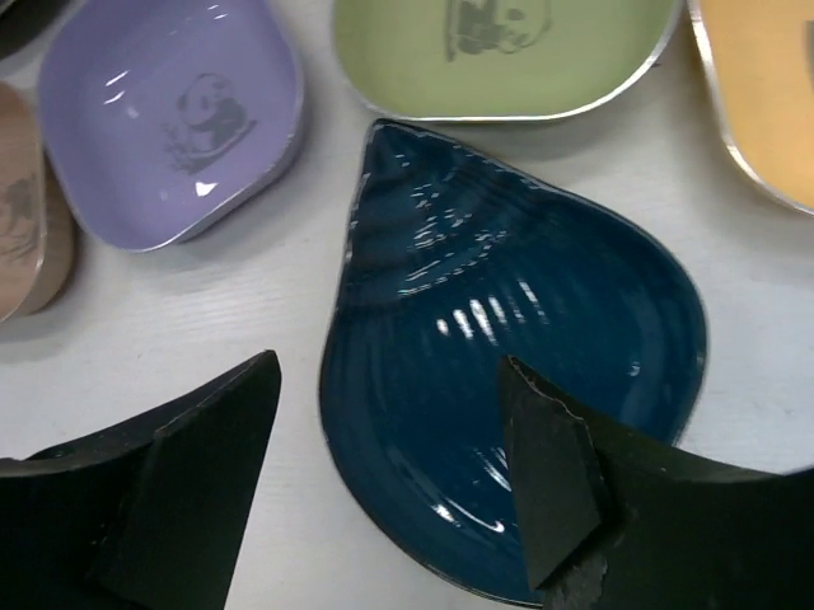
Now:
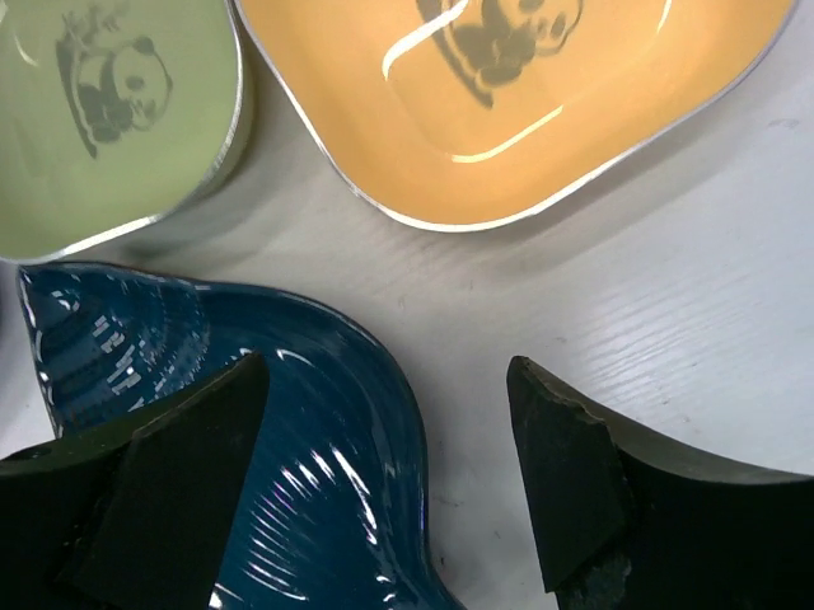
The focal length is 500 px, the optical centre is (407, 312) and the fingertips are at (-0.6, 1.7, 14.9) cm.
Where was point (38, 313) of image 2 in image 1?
[372, 160]
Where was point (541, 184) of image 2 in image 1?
out of view
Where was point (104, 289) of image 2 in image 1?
[438, 161]
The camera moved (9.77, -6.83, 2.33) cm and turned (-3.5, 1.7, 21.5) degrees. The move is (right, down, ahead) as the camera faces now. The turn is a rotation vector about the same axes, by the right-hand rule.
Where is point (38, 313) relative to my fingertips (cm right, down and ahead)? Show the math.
Match in image 1: (372, 160)
Lens distortion: small
Corrected for the turn = (372, 160) rotated by (3.5, -1.7, -21.5) degrees = (296, 153)
Parallax in x = 296 - 38 = 258 px
Pixels from centre = 296 - 407 = -111 px
Depth = (focal length · move right - pixels from centre · move ahead) / parallax = (500 · 9.77 - (-111) · 2.33) / 258 = (4885 - (-258.63)) / 258 = 5143.63 / 258 = 19.9 cm
Right of the camera ≈ -14.9 cm
Down from the camera ≈ 0.0 cm
From the fingertips = (right, down, depth) - fingertips = (-14.9, 0.0, 19.9) - (-0.6, 1.7, 14.9) = (-14.3, -1.7, 5.0) cm
Between the fingers? no
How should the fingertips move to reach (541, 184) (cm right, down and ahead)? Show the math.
Match in image 1: out of view, so can't triangulate
Estimated depth ≈ 16.5 cm
Right of the camera = (x - centre x) · depth / focal length = (541 - 407) · 16.5 / 500 = 4.4 cm
Down from the camera = (y - centre y) · depth / focal length = (184 - 312) · 16.5 / 500 = -4.2 cm
From the fingertips = (right, down, depth) - fingertips = (4.4, -4.2, 16.5) - (-0.6, 1.7, 14.9) = (5.0, -5.9, 1.6) cm
Between the fingers? no
